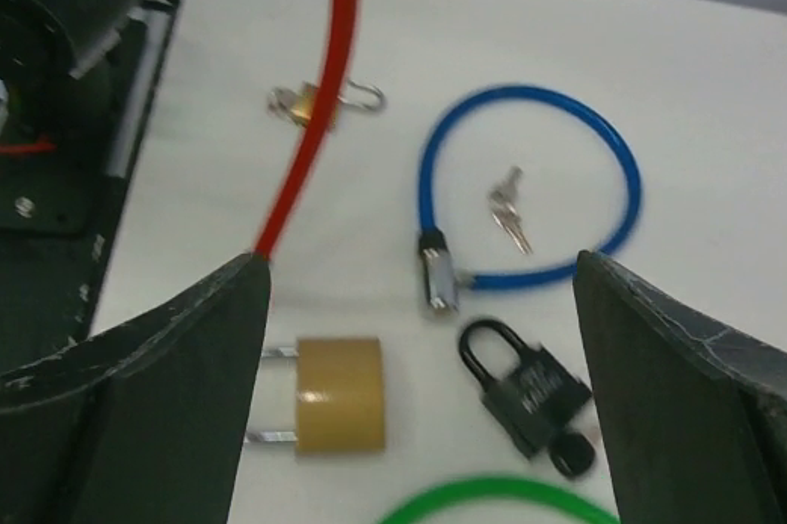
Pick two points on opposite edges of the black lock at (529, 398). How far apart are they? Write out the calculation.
Actual span ~ 10.8 cm
Endpoints: (461, 336), (594, 456)
Apparent span = sqrt((594 - 461)**2 + (456 - 336)**2) = 179 px
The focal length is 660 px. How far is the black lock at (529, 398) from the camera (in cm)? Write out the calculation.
Distance from the camera = focal length * actual span / apparent span = 660 * 10.8 / 179 = 39.8 cm
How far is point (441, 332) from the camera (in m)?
0.43
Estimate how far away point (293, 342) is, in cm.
40.2
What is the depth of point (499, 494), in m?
0.37
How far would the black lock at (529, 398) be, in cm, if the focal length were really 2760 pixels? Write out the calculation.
Distance from the camera = focal length * actual span / apparent span = 2760 * 10.8 / 179 = 166.5 cm
